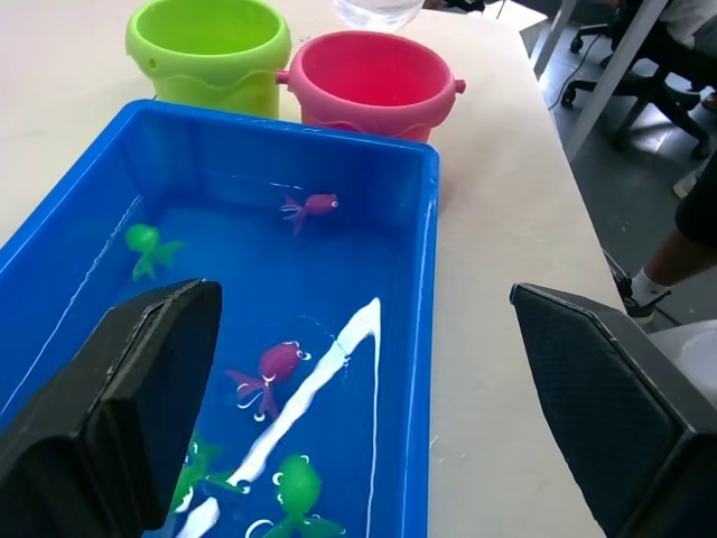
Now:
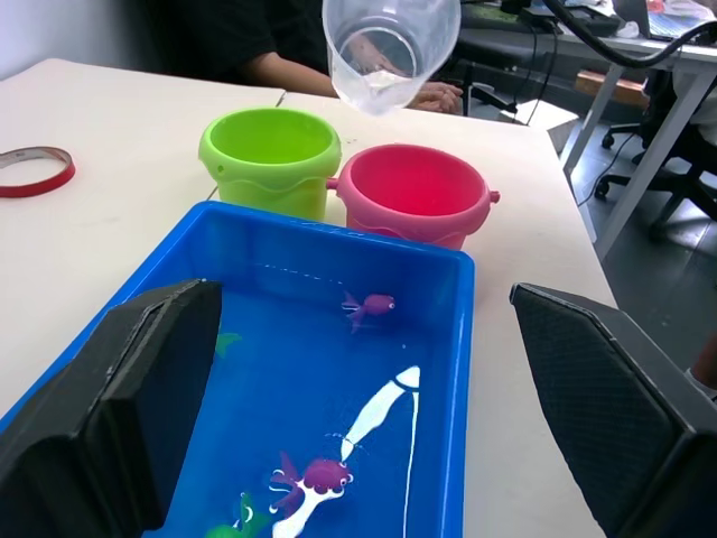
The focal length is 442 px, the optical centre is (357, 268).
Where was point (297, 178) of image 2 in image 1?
[241, 69]
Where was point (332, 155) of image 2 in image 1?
[280, 44]
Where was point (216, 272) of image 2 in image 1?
[159, 180]
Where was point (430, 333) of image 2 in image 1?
[395, 234]
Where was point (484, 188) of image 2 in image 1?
[449, 77]
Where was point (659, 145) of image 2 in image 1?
[626, 46]
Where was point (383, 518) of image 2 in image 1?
[352, 415]
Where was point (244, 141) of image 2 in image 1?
[178, 31]
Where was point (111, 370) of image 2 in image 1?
on the gripper
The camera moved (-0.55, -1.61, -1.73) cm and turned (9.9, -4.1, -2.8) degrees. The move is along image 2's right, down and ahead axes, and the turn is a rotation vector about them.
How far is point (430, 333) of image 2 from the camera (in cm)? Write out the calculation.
Same point in image 1: (395, 234)
Lens distortion: small
Corrected for the turn = (395, 234) rotated by (-9.9, 4.1, 2.8) degrees = (427, 313)
Parallax in y = 313 - 333 = -20 px
Pixels from centre = 313 - 268 = 45 px
Depth = (focal length * move down - pixels from centre * move ahead) / parallax = (442 * (-1.61) - 45 * (-1.73)) / (-20) = (-711.62 - (-77.85)) / (-20) = -633.77 / (-20) = 31.7 cm
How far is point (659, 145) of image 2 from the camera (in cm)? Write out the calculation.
Same point in image 1: (626, 46)
Lens distortion: small
Corrected for the turn = (626, 46) rotated by (-9.9, 4.1, 2.8) degrees = (660, 140)
Parallax in y = 140 - 145 = -5 px, too small to triangulate
Depth by eye ~ 109.2 cm
